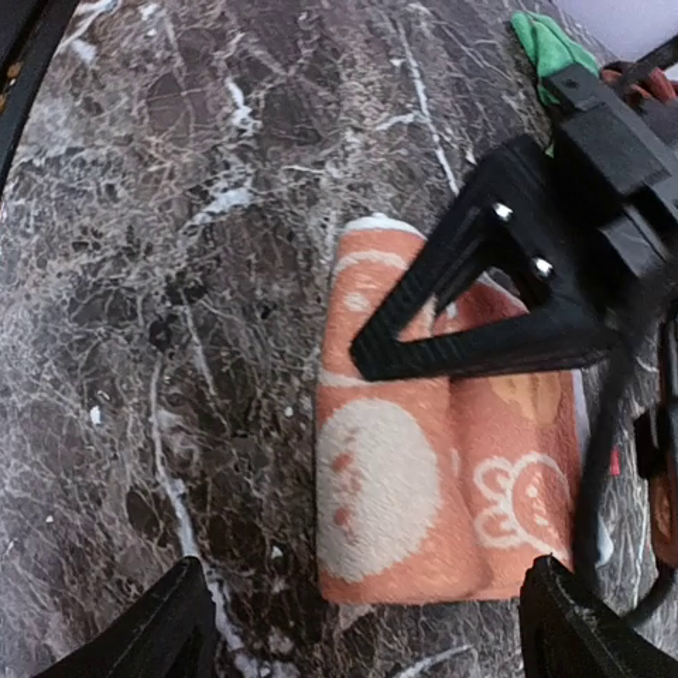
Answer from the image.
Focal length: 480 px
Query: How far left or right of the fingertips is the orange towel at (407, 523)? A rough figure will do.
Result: Just about 0.01 meters right.
